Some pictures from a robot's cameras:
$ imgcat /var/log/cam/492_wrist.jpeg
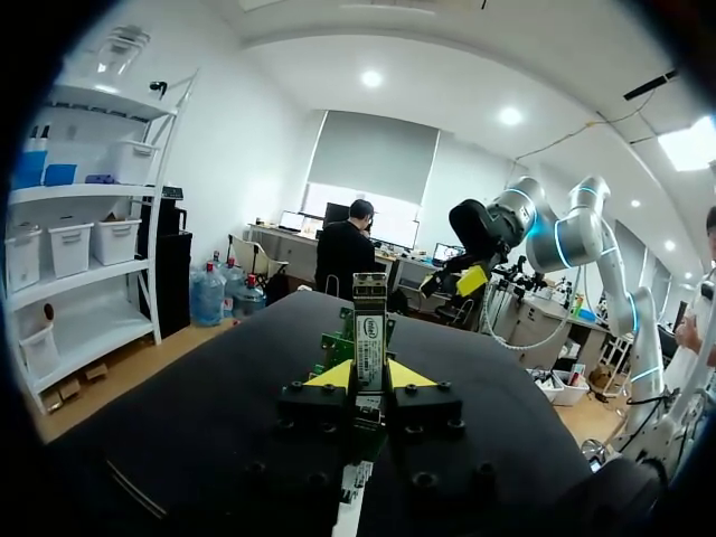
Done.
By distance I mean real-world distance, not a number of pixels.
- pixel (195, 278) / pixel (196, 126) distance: 1.3 m
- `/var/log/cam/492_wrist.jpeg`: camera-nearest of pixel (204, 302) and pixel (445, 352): pixel (445, 352)
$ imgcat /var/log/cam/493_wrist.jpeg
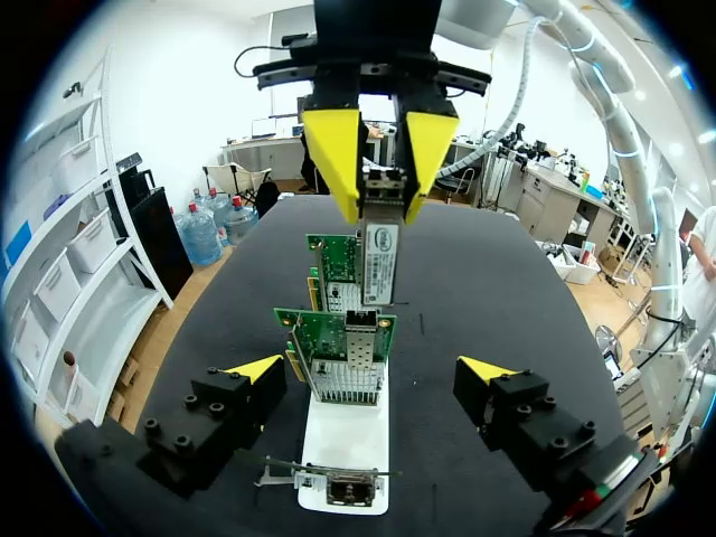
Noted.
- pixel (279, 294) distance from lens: 0.3 m
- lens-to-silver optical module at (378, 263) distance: 0.1 m
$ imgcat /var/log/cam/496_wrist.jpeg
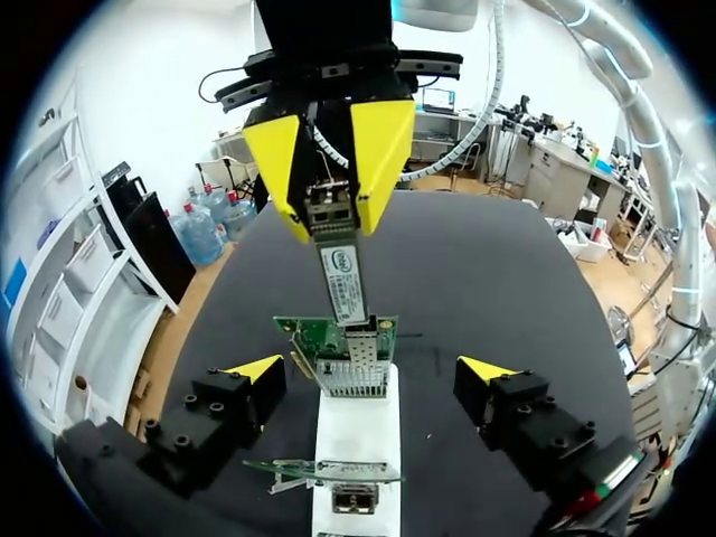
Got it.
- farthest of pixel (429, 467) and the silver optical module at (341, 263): pixel (429, 467)
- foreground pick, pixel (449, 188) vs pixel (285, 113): pixel (285, 113)
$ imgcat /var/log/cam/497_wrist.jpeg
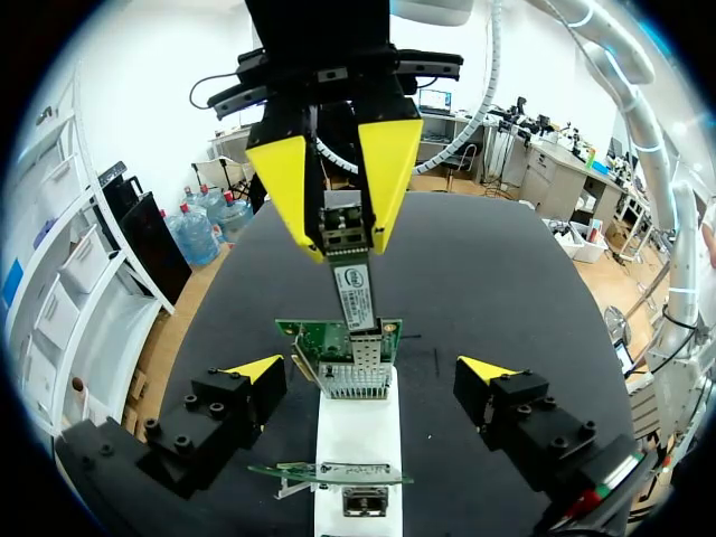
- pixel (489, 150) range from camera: 2.0 m
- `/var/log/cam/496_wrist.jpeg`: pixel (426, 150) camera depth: 2.3 m
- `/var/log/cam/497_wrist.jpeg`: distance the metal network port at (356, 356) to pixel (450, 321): 0.2 m
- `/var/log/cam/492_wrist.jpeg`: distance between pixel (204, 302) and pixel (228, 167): 1.3 m
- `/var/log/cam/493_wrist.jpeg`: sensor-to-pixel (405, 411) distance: 0.2 m
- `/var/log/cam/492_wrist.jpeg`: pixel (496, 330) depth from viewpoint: 2.2 m
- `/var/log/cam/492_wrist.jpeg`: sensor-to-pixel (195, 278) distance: 1.4 m
